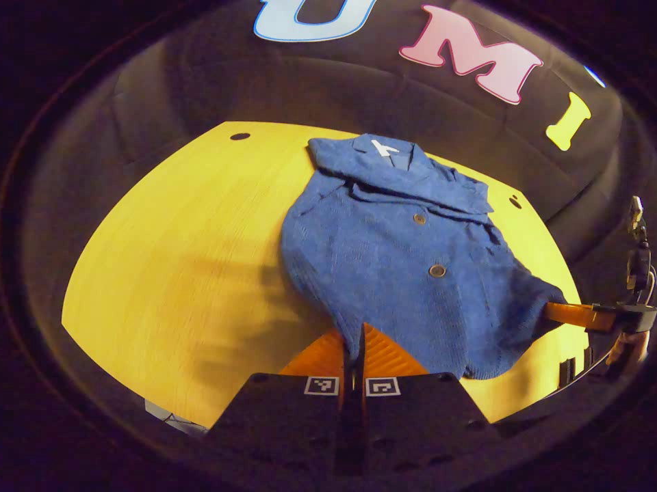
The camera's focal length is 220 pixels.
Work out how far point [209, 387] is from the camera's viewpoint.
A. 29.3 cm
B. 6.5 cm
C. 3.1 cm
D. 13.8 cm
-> D
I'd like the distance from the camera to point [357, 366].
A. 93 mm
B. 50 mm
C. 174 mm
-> A
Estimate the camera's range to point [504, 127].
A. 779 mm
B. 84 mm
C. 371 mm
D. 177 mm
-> C
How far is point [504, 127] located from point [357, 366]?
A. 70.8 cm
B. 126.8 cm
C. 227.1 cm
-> A
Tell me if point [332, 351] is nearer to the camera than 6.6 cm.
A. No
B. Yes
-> A
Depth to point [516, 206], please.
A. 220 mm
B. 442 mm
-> B
